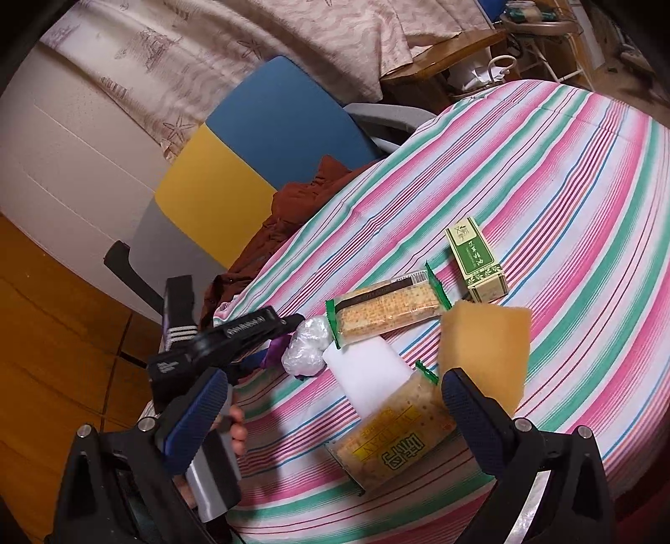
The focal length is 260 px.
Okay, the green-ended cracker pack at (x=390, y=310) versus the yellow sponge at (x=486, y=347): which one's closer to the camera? The yellow sponge is closer to the camera.
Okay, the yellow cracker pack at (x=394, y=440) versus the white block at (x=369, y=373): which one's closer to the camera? The yellow cracker pack is closer to the camera.
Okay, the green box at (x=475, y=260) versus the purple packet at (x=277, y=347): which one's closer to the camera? The green box is closer to the camera.
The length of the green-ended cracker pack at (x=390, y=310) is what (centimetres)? 10 cm.
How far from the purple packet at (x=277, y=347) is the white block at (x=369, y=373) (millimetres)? My estimate is 141 mm.
